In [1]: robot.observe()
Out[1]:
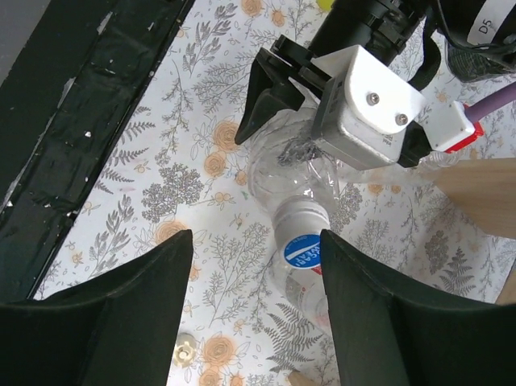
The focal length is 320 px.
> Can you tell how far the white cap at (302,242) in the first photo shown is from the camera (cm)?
about 16.1 centimetres
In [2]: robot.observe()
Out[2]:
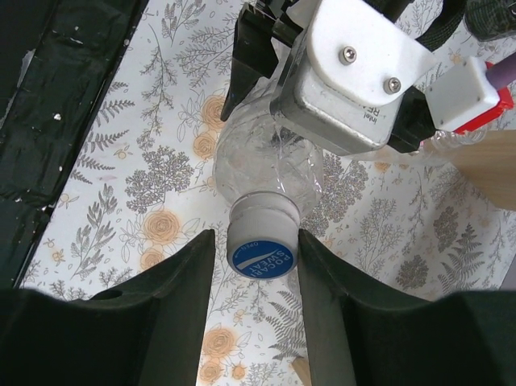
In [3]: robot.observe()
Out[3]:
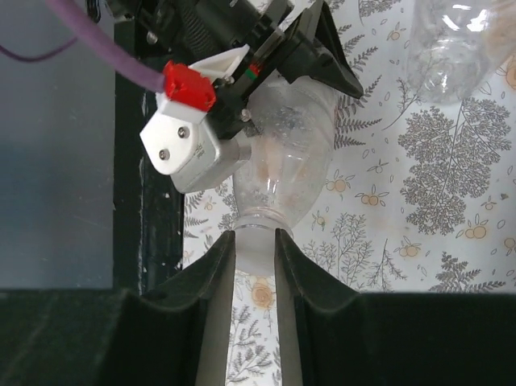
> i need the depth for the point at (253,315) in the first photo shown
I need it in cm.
about 44.0 centimetres
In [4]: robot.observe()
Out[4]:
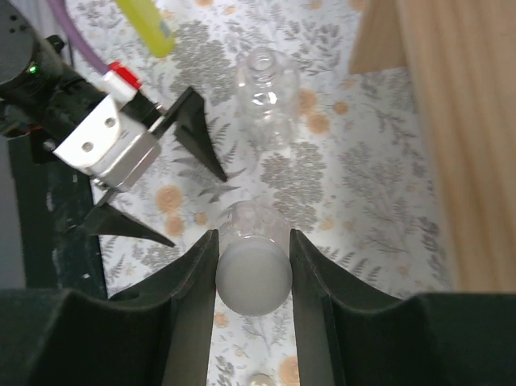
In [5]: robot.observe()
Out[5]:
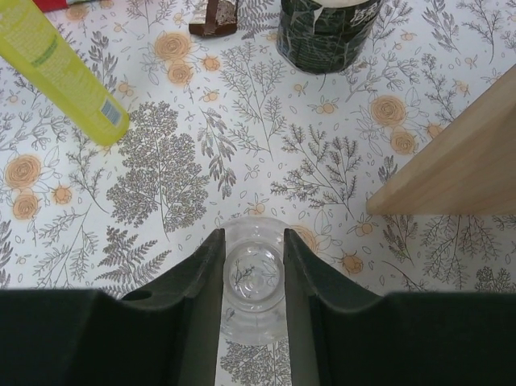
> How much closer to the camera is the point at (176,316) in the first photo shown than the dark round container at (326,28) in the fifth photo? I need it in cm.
17.8 centimetres
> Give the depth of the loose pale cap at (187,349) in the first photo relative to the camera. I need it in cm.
about 40.1 centimetres
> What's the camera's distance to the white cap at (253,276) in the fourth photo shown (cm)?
about 13.3 centimetres
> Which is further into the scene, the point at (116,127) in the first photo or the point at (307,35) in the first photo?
the point at (307,35) in the first photo
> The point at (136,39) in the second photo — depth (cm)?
about 32.6 centimetres
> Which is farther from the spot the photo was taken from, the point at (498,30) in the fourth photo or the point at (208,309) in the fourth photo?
the point at (498,30) in the fourth photo
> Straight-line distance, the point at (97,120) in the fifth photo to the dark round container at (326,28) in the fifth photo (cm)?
about 23.8 centimetres
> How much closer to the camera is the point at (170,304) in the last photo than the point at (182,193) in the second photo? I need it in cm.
30.3 centimetres
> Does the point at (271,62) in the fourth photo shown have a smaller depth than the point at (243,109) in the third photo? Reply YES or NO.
NO
